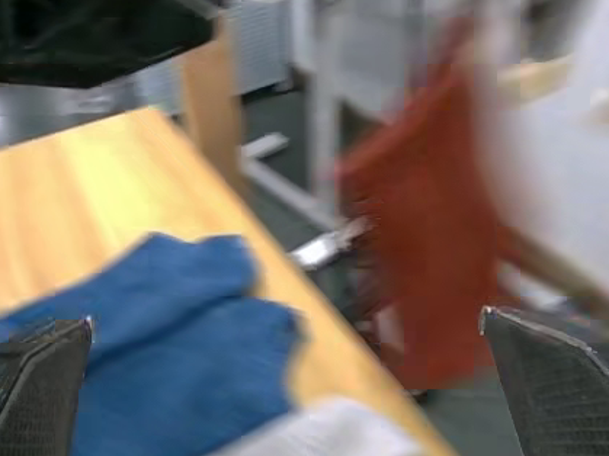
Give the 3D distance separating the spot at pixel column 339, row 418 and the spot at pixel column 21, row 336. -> roughly 23.3 cm
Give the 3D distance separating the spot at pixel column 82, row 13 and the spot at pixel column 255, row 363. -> roughly 23.0 cm
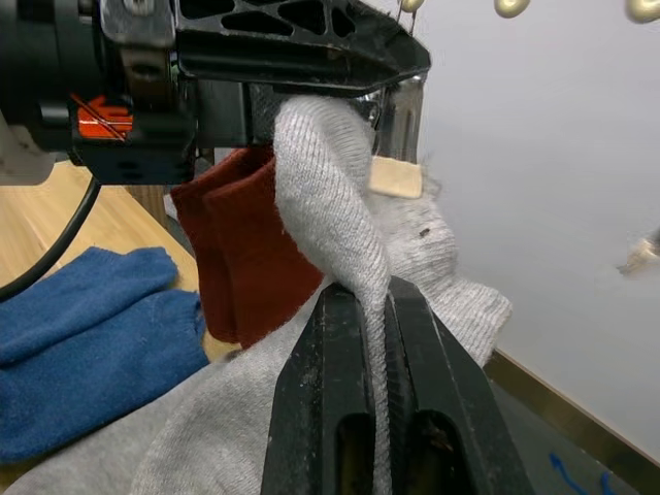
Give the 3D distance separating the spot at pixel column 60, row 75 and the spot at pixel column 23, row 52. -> roughly 0.8 cm
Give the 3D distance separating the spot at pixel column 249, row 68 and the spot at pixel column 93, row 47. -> roughly 3.8 cm
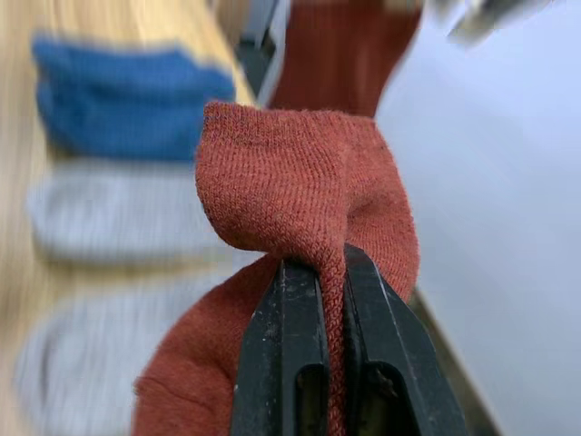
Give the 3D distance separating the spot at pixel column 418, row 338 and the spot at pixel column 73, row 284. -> roughly 20.4 cm
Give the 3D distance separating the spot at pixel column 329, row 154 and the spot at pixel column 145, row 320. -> roughly 15.8 cm
